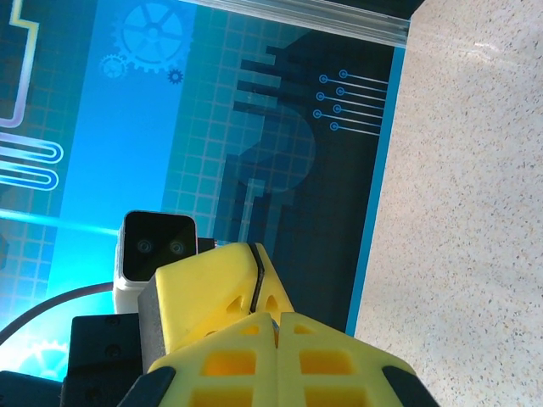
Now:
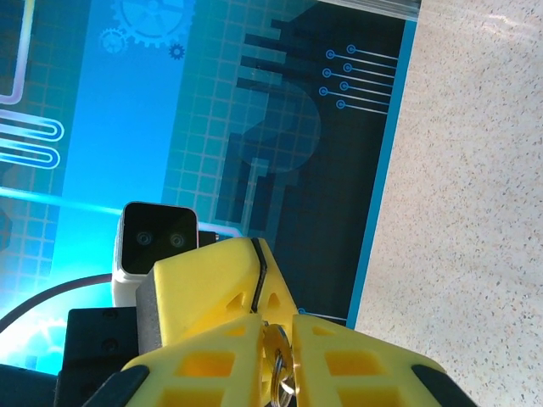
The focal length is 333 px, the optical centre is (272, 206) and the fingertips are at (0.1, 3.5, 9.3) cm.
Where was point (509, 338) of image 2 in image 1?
[502, 355]
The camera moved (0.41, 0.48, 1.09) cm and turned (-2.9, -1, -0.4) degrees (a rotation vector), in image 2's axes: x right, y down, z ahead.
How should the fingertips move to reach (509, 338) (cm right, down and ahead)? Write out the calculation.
Match in image 1: (502, 355)
Lens distortion: small
Corrected for the turn = (502, 355) rotated by (2.9, 1, 0.4) degrees = (505, 338)
Disparity in x = 505 - 509 = -4 px, too small to triangulate
Estimated depth ≈ 26.8 cm
Right of the camera ≈ 19.3 cm
Down from the camera ≈ 10.8 cm
Offset = (right, down, depth) - fingertips = (19.3, 10.8, 26.8) - (0.1, 3.5, 9.3) = (19.2, 7.3, 17.5) cm
Would closing now pinch that exact spot? no
